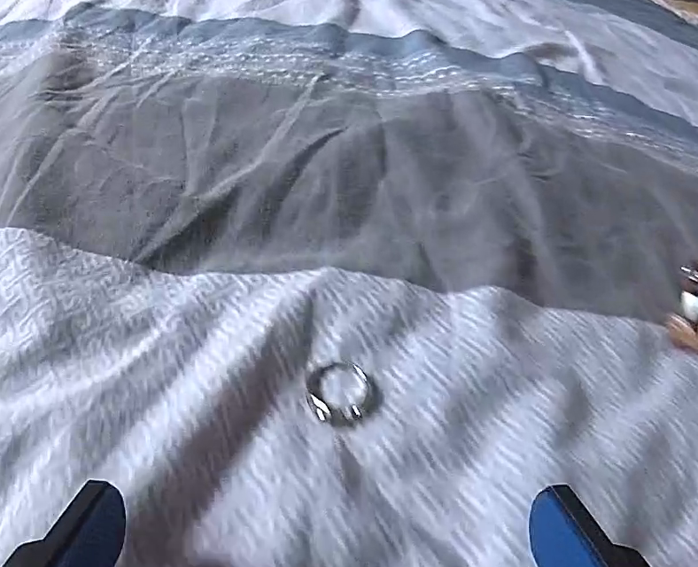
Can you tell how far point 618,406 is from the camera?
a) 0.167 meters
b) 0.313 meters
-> a
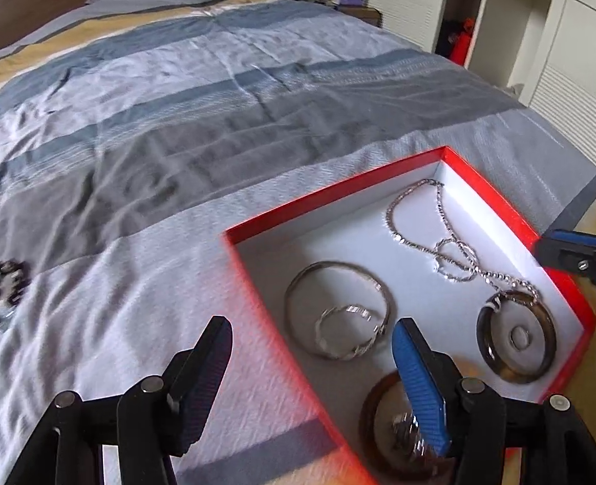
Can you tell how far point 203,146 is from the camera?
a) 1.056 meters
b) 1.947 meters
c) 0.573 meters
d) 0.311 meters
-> d
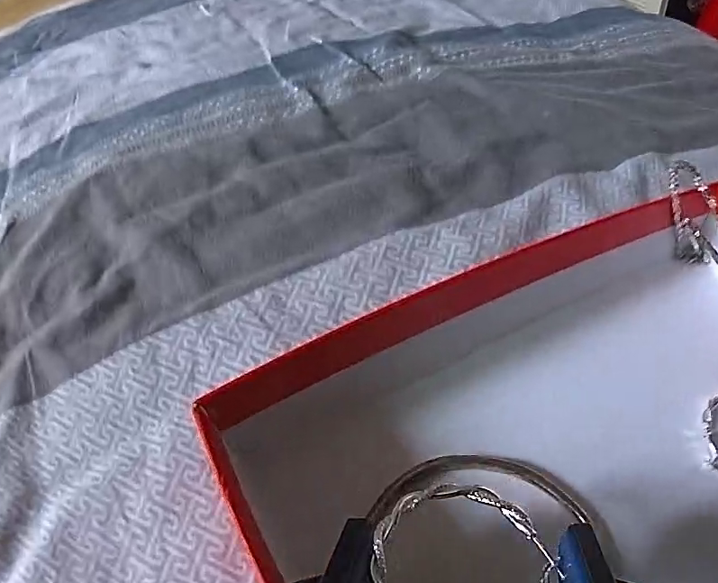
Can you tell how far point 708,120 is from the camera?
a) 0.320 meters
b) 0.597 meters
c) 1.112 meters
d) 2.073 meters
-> a
